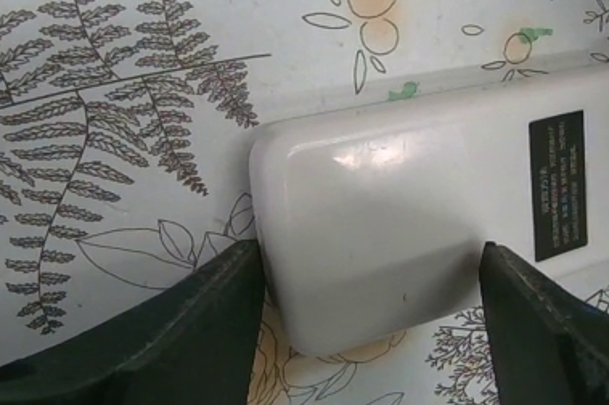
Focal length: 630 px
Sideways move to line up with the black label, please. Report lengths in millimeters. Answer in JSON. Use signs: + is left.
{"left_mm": -45}
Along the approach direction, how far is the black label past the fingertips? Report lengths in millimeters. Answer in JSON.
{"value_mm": 26}
